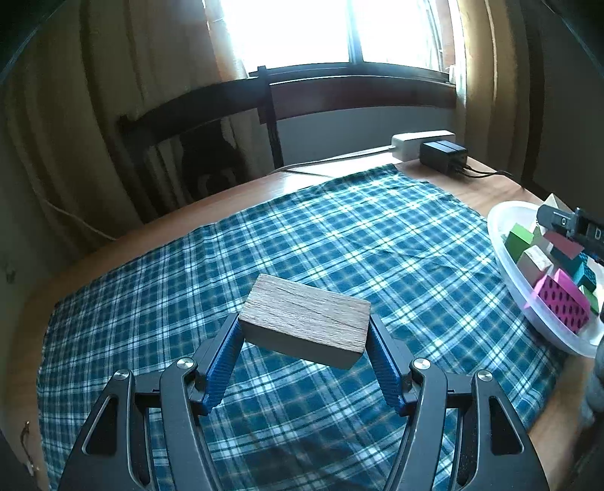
(1) Give the depth of the point at 134,315 relative to the camera. Answer in centimeters. Just the number.
Solution: 19.8
(2) Distance of the point at 360,247 from the lens, in centimeters? Just the number.
Solution: 22.4
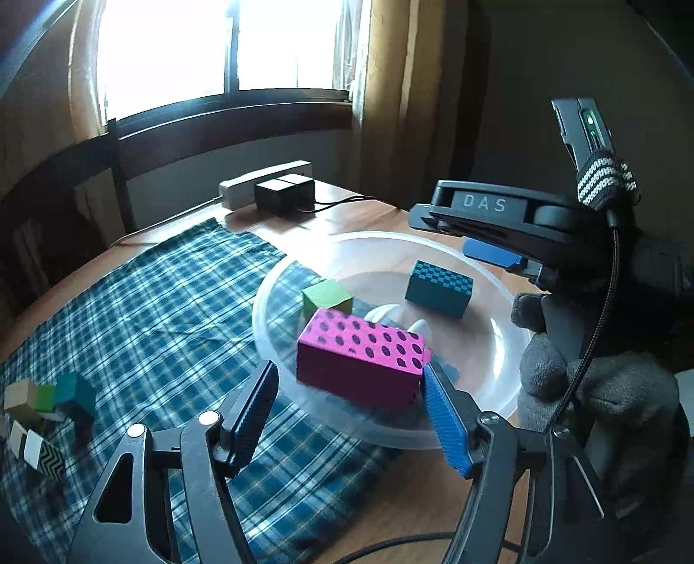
(3) Give the depth of the point at 442,119 relative to the camera. Answer in centimeters. Just the number.
Solution: 110.6
(4) Distance of the point at 515,411 from the lens, in centimeters? Just the number.
Solution: 15.8
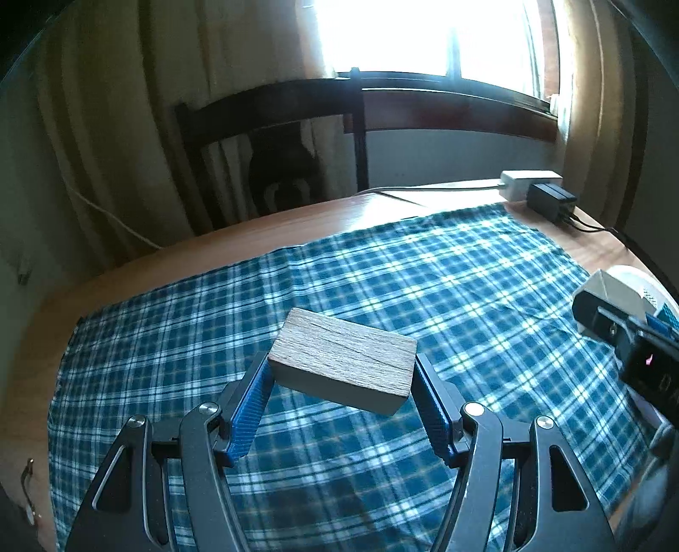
(5) Give the depth of the point at 182,152 relative to the camera. Answer in centimeters. Just the number.
Solution: 42.3
(6) Distance of the point at 138,157 from the lens, in centimeters? Just the number.
Solution: 37.7
